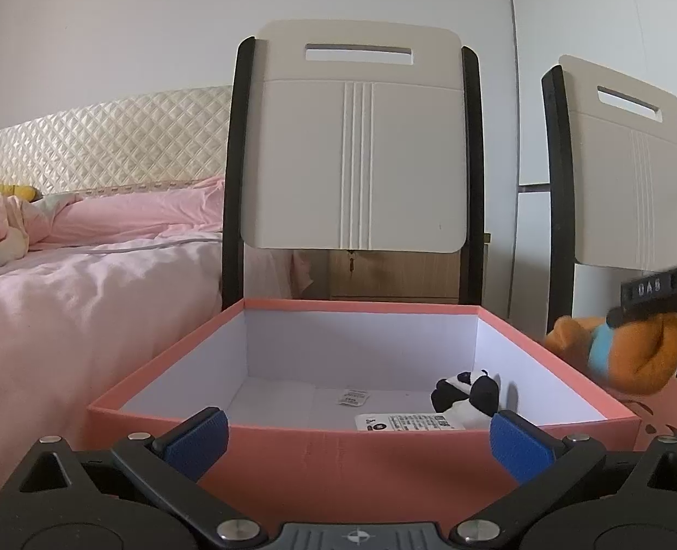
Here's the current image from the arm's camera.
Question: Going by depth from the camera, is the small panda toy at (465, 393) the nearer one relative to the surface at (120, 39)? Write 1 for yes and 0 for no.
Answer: 1

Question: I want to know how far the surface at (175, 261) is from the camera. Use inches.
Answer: approx. 18.9 in

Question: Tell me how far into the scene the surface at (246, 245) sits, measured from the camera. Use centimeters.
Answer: approx. 54.5 cm

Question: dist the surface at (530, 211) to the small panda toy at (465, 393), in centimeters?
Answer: approx. 114.5 cm

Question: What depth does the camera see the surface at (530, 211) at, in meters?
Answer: approx. 1.322 m

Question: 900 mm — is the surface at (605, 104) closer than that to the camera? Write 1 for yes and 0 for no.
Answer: 1

